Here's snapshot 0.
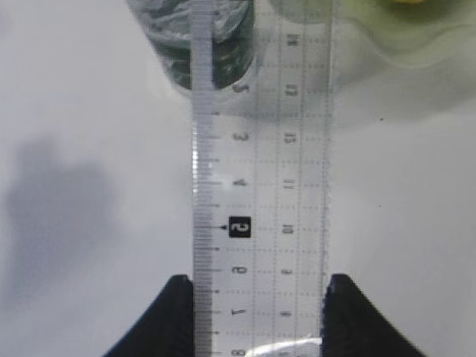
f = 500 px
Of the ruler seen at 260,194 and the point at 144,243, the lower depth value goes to the ruler seen at 260,194.
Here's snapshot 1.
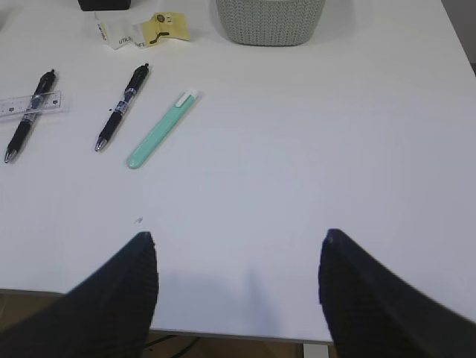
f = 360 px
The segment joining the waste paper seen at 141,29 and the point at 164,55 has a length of 4.5 centimeters.
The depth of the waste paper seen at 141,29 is 49.7 centimeters.
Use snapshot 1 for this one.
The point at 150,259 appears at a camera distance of 10.9 centimeters.
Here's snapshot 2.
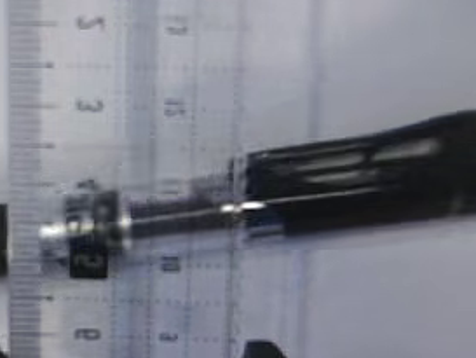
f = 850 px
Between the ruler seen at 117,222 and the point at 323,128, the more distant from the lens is the point at 323,128.
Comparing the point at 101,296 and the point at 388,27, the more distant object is the point at 388,27.
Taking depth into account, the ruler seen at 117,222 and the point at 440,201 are 5.2 centimeters apart.
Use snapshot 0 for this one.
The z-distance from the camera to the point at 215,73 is 10.9 centimeters.
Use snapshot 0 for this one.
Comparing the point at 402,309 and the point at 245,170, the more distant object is the point at 402,309.
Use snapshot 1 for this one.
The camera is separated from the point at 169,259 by 33.6 centimeters.
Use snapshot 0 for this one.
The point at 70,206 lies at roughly 32.4 centimeters from the camera.
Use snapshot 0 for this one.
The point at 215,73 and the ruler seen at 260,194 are 2.8 centimeters apart.
